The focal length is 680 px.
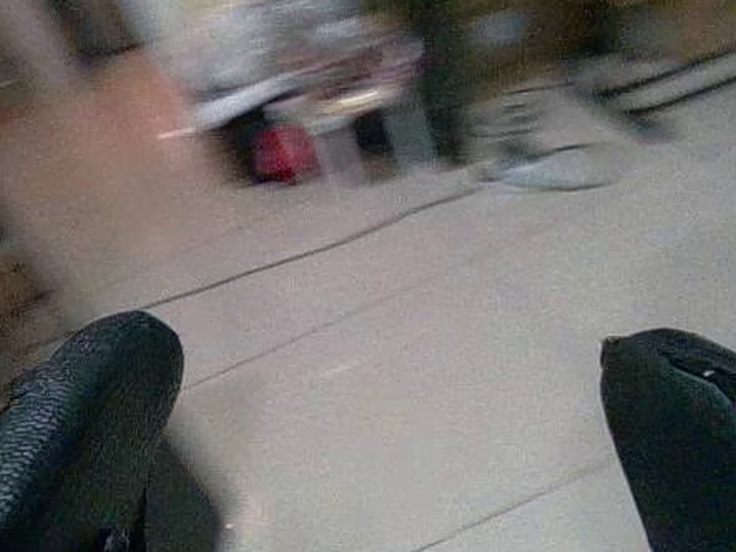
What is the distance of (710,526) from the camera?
7.5cm

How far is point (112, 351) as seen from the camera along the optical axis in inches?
3.16

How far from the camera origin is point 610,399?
99mm

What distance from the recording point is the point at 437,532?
1.013 m

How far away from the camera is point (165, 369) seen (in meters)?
0.092

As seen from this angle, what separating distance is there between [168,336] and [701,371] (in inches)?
2.75

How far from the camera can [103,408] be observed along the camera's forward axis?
0.072 m

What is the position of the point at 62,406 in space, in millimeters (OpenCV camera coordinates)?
(-31, 13, 68)

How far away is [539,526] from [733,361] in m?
0.981

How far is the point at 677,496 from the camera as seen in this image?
81 millimetres

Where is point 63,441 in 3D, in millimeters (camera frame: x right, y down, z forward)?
(-30, 16, 64)

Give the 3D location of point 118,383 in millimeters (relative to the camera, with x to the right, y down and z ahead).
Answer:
(-29, 12, 77)

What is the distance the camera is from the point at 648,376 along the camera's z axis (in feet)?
0.281

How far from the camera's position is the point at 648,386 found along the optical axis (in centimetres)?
8.5
